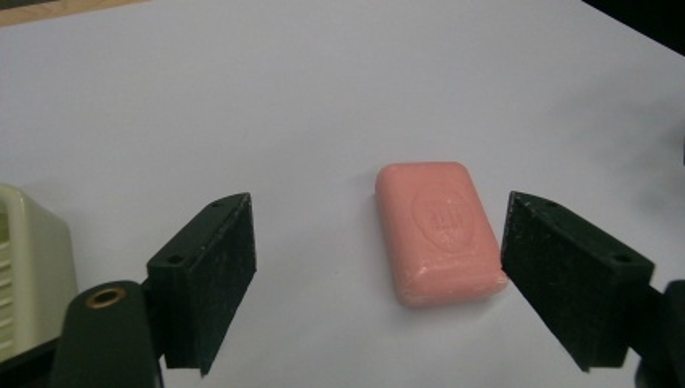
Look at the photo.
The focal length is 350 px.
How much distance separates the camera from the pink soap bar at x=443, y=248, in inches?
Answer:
Approximately 6.8 in.
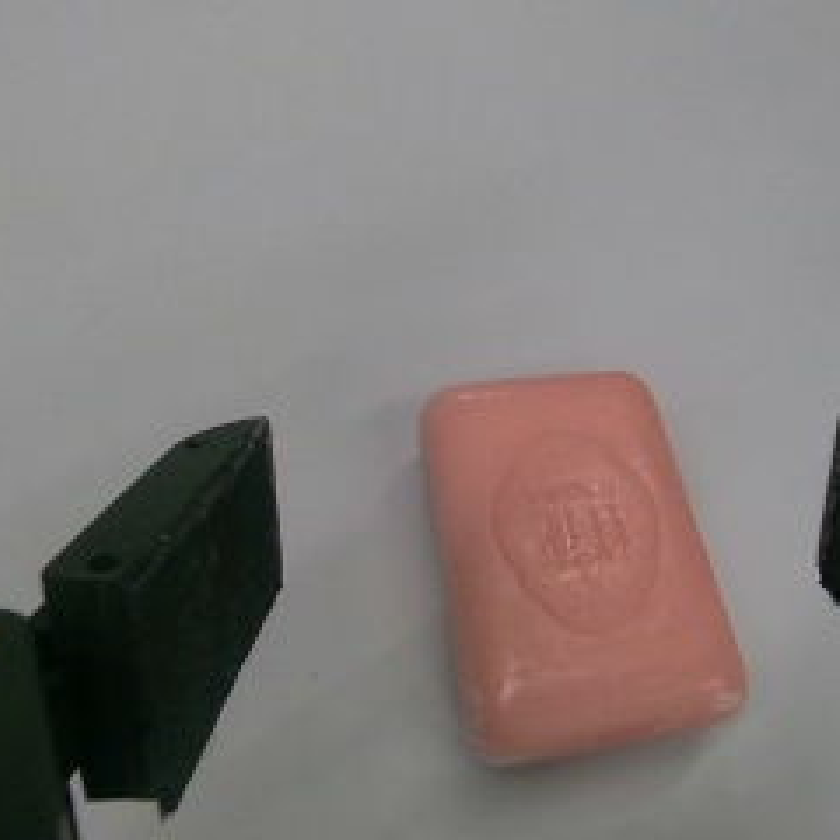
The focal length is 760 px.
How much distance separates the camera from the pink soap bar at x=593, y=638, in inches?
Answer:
Approximately 5.6 in.
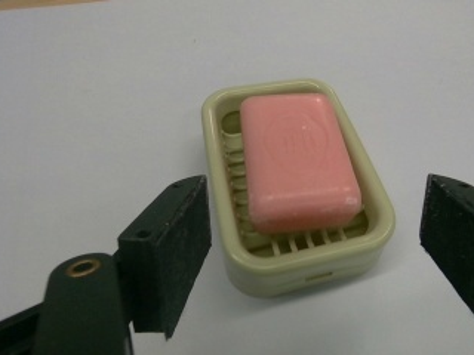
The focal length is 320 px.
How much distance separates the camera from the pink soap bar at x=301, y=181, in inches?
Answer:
Approximately 5.9 in.
